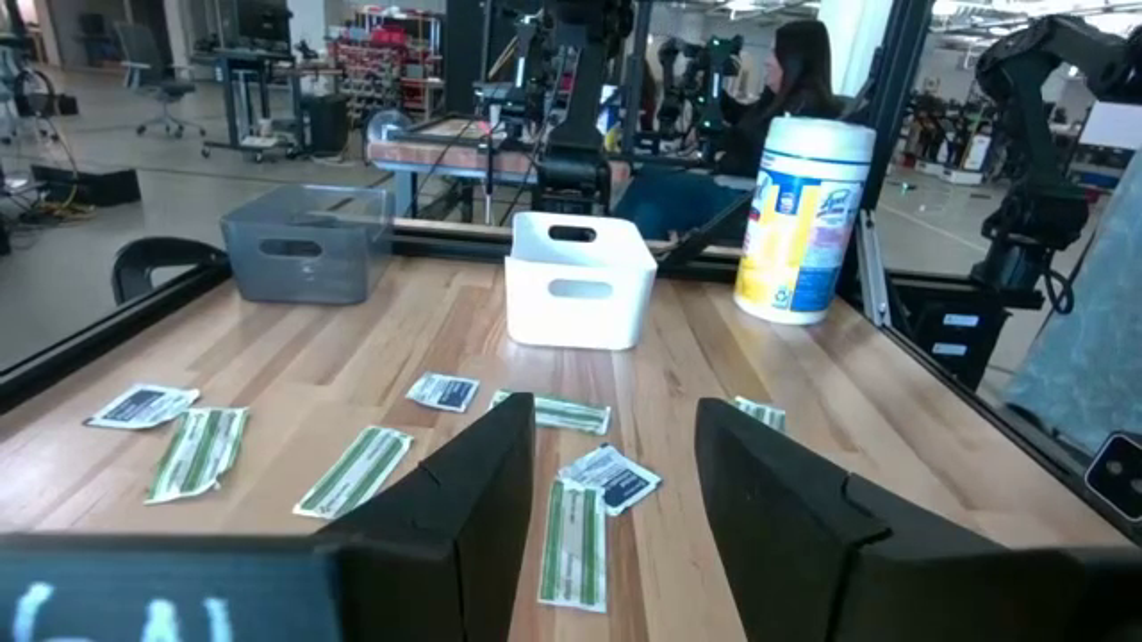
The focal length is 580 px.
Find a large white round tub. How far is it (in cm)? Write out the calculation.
Pixel: (798, 218)
Edge pixels: (778, 321), (825, 118)
Apparent size = √((825 - 778)² + (321 - 118)²) = 208 px
Actual size ≈ 21.4 cm
Distance from the camera = focal length · actual size / apparent size = 580 · 21.4 / 208 = 59.7 cm
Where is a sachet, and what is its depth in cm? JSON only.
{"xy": [609, 478], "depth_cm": 37.2}
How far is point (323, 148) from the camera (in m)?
4.51
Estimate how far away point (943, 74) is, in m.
4.13
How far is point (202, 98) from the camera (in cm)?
478.7
